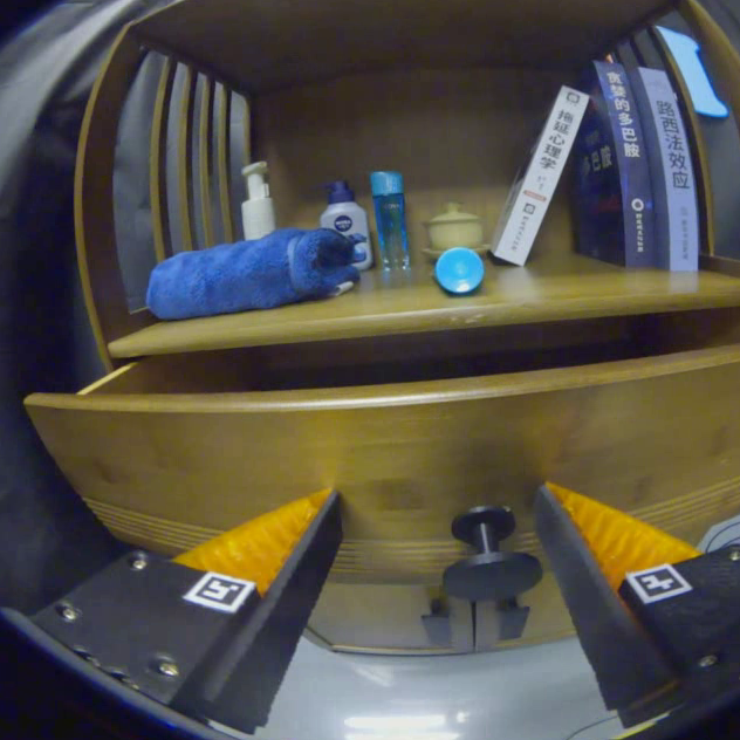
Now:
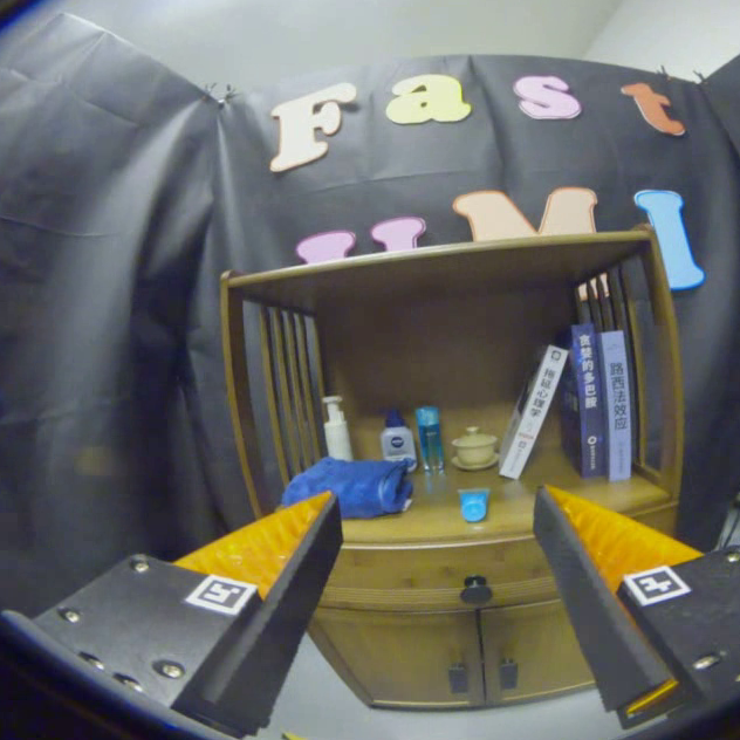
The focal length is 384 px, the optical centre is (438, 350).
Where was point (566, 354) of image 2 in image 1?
[587, 97]
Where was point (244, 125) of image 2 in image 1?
out of view
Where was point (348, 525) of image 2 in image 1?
[236, 318]
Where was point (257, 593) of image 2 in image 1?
on the gripper
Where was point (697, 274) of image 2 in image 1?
[720, 107]
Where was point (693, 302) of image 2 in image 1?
[719, 131]
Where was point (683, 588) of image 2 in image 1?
on the gripper
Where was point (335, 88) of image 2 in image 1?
out of view
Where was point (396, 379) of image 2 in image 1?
[348, 159]
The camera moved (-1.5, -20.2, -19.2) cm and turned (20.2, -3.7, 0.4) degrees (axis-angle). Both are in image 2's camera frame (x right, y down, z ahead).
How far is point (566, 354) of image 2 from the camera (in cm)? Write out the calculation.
Same point in image 1: (587, 97)
Lens distortion: too large to triangulate
Depth by eye ≈ 58.7 cm
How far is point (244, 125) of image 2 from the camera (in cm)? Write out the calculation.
Same point in image 1: out of view, so can't triangulate
Depth by eye ≈ 86.5 cm
